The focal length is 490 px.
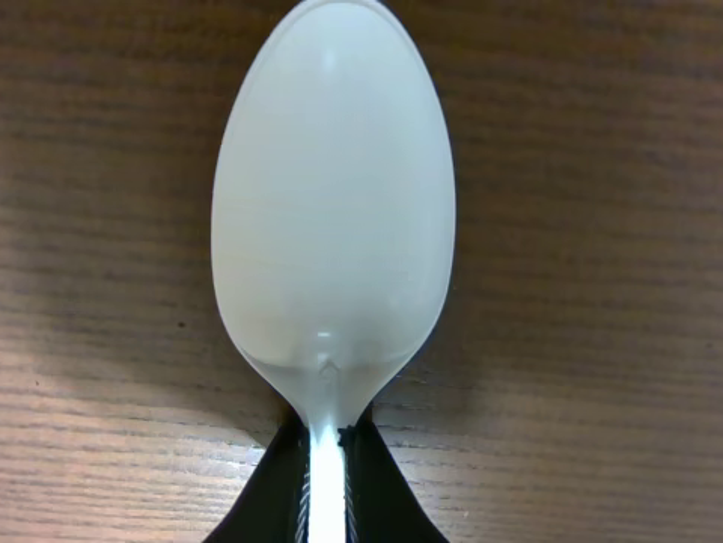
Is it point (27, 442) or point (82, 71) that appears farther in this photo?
point (27, 442)

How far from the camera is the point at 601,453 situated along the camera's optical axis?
10.3 centimetres

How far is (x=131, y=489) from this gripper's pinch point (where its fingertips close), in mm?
41

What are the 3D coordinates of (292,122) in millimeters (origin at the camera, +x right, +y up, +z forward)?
(-10, 21, 67)

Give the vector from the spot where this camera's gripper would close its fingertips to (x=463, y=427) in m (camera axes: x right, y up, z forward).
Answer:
(0.028, 0.003, 0.002)

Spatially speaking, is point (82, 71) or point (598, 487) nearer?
point (82, 71)

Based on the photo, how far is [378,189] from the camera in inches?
2.83

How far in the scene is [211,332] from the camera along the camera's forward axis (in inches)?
3.30

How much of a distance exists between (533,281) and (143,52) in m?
0.070

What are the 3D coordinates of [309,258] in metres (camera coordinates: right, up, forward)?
(-0.008, 0.002, 0.074)

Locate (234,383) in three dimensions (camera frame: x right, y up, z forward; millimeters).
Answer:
(-24, -21, 89)

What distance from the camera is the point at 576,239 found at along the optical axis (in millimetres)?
82

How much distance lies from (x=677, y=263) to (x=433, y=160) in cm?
4.7

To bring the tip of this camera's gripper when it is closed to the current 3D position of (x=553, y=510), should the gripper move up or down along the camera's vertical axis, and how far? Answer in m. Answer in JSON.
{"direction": "down", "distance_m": 0.018}

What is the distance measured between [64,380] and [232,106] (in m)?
0.059

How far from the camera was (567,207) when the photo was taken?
80 millimetres

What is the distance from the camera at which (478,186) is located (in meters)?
0.077

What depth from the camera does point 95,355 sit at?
3.30 inches

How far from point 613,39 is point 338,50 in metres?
0.038

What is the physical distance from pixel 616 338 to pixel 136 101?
0.292 feet

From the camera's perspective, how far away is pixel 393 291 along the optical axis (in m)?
0.078

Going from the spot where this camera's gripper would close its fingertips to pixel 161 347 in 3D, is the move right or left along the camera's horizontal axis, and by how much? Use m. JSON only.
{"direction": "left", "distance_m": 0.027}

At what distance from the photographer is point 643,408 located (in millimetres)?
98

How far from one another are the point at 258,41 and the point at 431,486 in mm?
89

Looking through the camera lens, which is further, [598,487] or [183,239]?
[598,487]
